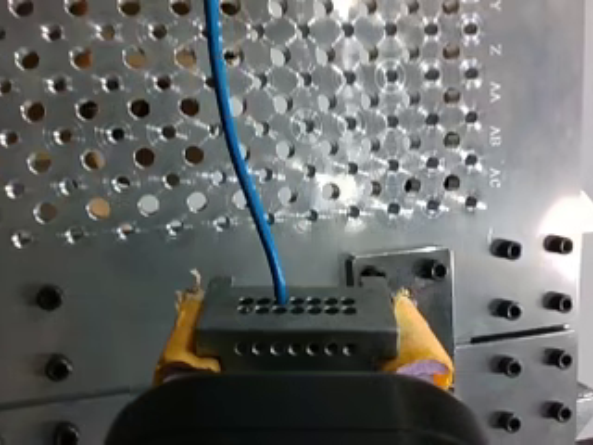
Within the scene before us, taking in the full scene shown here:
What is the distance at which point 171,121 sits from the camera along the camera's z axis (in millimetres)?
232

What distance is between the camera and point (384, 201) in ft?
0.850

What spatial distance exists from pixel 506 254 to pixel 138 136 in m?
0.181

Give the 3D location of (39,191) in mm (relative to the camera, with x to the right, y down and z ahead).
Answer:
(-102, -12, 222)

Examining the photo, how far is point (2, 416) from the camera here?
0.227 meters

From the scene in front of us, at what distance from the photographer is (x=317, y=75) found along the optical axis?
0.803ft

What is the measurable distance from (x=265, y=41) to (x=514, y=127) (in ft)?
0.413

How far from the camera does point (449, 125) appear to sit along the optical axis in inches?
10.35

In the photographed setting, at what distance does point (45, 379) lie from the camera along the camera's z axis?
9.05 inches

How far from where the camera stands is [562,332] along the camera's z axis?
291 mm

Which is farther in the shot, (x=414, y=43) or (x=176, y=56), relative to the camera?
(x=414, y=43)

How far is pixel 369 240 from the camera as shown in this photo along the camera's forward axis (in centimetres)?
25.9

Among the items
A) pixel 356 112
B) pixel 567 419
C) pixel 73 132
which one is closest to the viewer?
pixel 73 132

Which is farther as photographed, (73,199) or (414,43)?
(414,43)

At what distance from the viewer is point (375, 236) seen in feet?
0.853

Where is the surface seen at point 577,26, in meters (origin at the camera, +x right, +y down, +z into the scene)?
(0.135, -0.094, 0.274)

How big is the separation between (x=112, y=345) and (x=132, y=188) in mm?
68

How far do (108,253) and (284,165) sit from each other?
8.3 cm

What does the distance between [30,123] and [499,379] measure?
0.248 metres

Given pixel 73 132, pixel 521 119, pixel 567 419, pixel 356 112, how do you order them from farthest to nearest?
pixel 567 419, pixel 521 119, pixel 356 112, pixel 73 132

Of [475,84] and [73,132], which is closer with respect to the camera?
[73,132]

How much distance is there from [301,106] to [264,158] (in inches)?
1.10

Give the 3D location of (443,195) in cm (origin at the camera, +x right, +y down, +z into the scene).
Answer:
(7.0, -1.3, 26.6)
